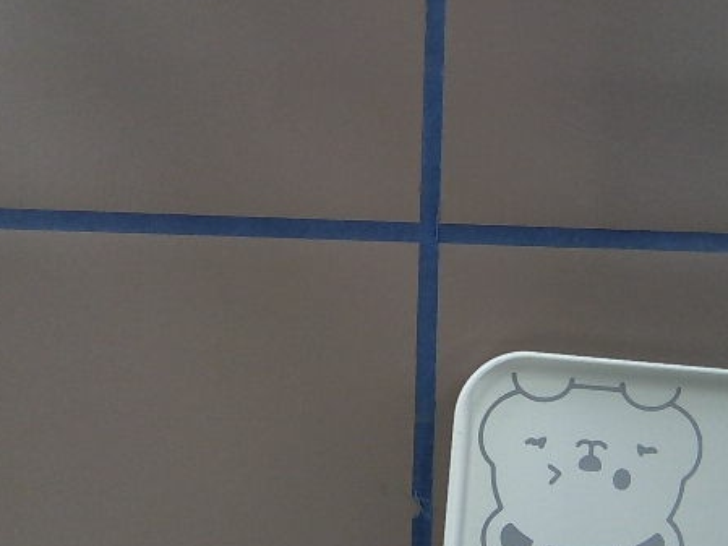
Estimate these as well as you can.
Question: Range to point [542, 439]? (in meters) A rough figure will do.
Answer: Around 0.37 m.

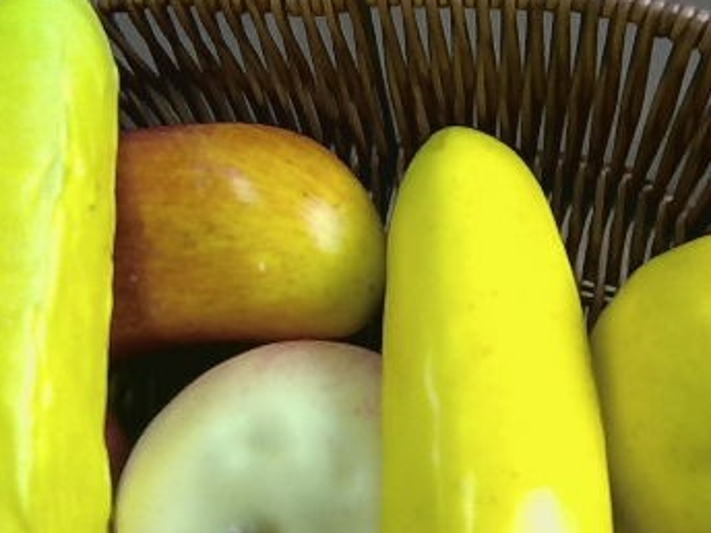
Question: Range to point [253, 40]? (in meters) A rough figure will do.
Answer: Around 0.25 m.

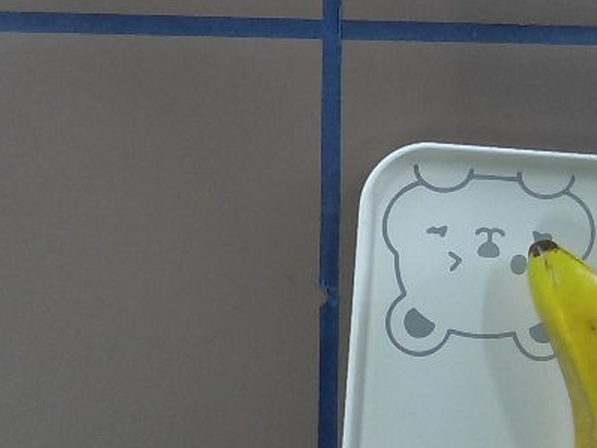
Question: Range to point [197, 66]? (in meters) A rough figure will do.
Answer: Around 0.34 m.

